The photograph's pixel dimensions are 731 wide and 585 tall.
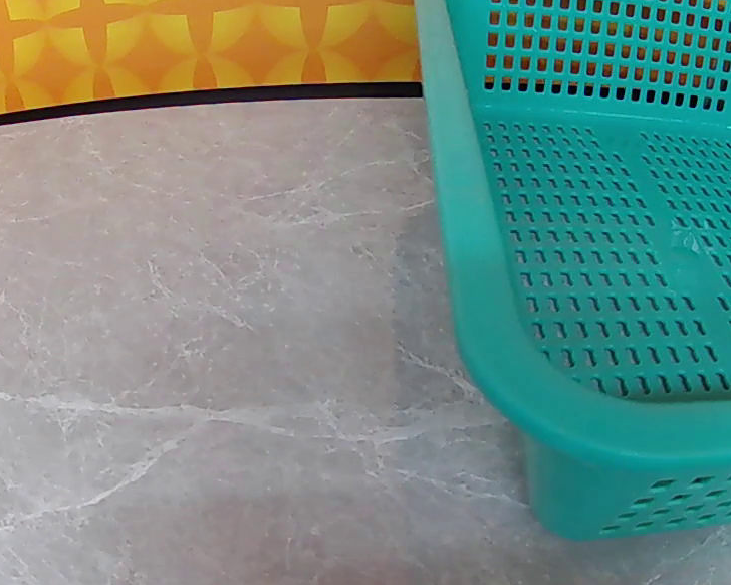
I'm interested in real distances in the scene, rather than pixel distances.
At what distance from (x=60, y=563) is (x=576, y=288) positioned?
229 millimetres

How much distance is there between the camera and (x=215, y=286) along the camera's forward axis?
282 mm

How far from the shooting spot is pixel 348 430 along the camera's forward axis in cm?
22.8

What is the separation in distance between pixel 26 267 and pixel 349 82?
0.25 metres

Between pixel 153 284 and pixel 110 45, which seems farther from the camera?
pixel 110 45

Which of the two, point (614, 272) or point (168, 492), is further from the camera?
point (614, 272)

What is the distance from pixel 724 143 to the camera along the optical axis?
0.37 meters

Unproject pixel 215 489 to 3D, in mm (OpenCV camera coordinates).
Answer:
(-50, 64, 211)

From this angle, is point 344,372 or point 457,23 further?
point 457,23

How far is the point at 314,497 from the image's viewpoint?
20.9 cm

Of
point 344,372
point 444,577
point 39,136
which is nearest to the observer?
point 444,577

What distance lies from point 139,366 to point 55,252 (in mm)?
94

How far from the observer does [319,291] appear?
28.0 cm

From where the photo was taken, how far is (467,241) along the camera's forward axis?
137 mm

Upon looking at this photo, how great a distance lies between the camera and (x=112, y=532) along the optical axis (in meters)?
0.20

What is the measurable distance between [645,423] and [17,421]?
0.718 feet

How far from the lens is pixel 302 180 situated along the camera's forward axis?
1.123 ft

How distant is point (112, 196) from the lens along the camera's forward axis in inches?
13.14

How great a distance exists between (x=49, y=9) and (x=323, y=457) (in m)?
0.35

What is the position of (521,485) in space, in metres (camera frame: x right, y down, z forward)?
(0.050, 0.064, 0.210)

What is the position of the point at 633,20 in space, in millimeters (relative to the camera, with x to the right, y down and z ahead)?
(156, -163, 354)

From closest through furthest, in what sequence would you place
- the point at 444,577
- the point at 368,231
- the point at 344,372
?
the point at 444,577
the point at 344,372
the point at 368,231
